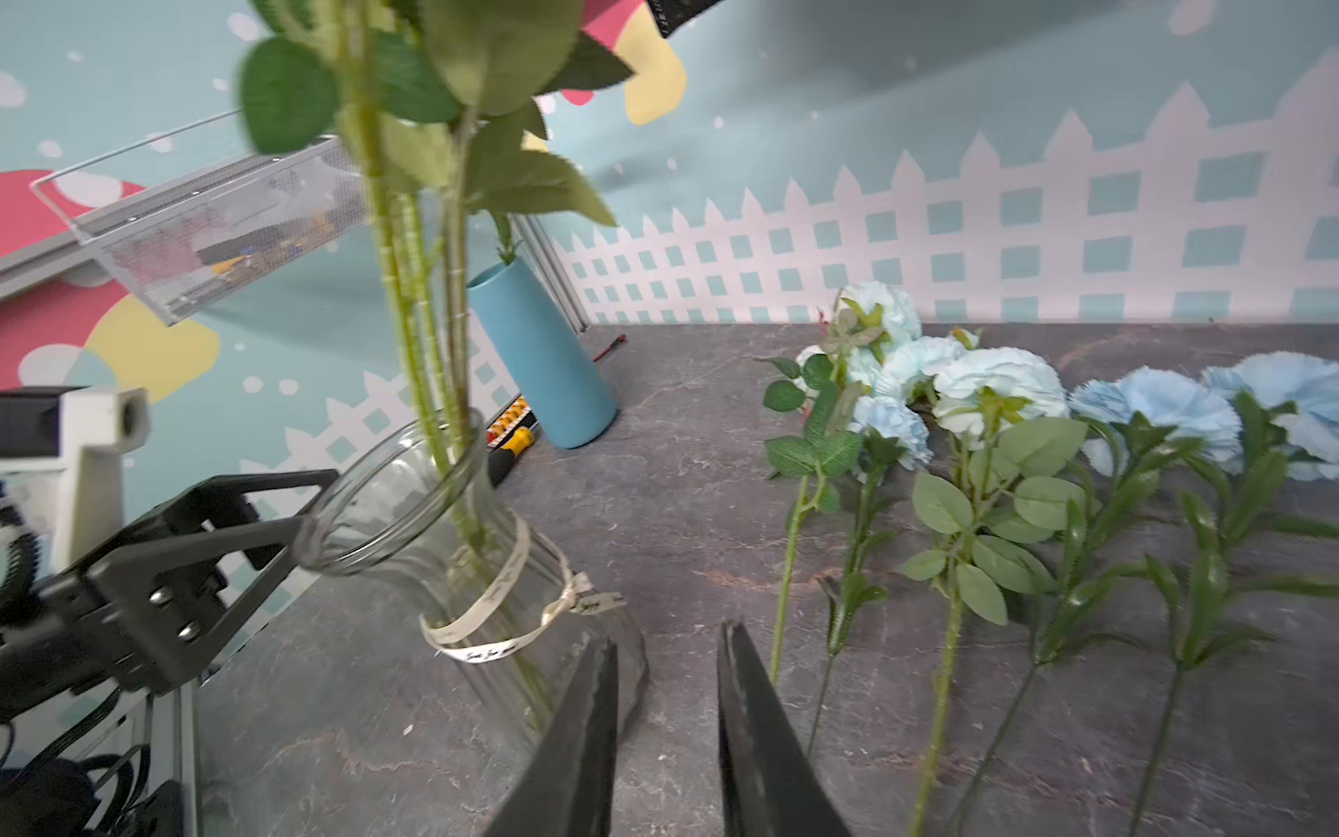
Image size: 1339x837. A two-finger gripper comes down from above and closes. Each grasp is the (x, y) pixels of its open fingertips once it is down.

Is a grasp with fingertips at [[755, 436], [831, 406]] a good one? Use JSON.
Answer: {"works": false, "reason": "blocked"}

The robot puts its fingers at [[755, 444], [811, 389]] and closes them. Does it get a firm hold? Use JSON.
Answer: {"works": true}

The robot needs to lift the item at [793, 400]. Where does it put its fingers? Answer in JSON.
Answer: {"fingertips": [[767, 435], [812, 401]]}

